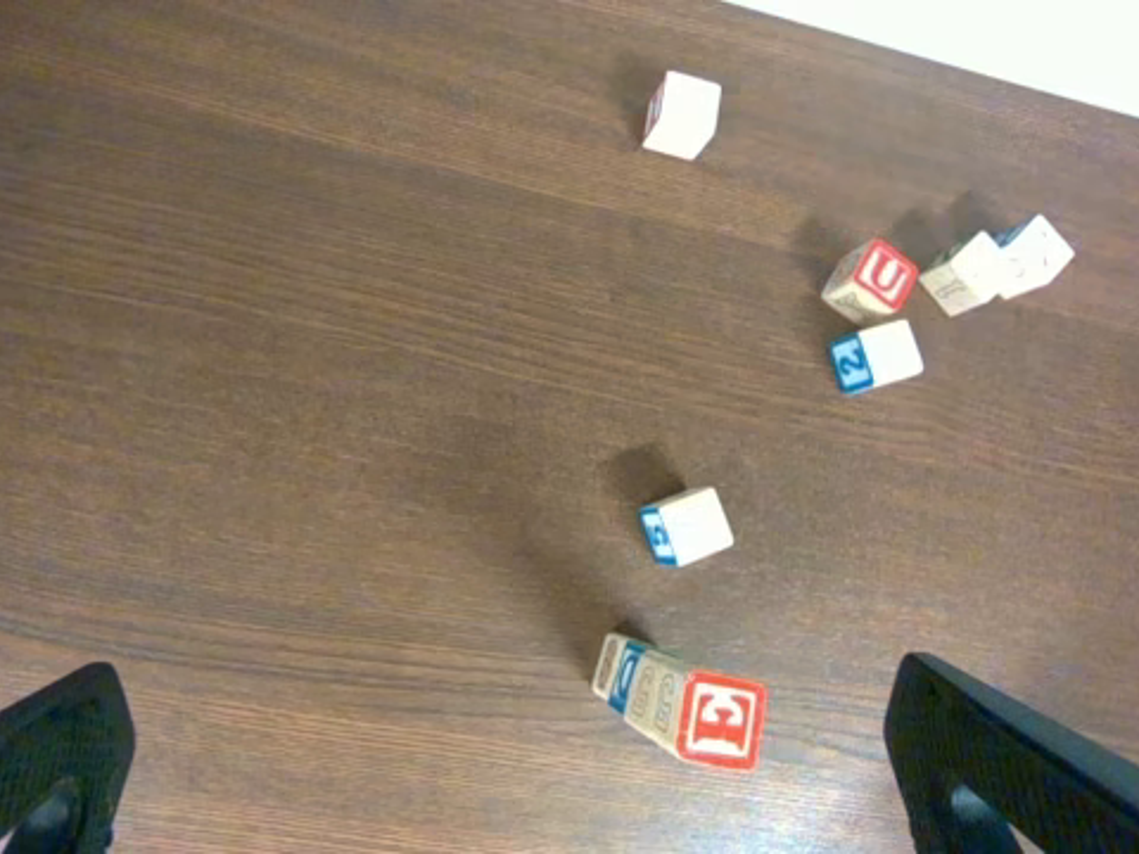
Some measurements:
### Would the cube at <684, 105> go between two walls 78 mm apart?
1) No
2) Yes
2

